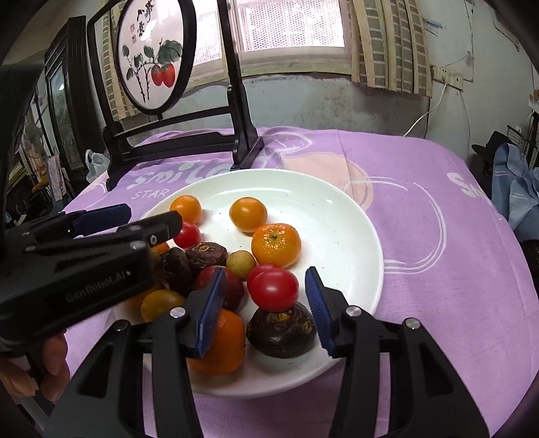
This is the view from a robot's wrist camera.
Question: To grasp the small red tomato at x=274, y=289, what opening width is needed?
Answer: around 3.1 cm

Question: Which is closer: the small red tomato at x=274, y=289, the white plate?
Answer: the small red tomato

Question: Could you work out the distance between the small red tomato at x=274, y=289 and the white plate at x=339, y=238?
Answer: around 9.9 cm

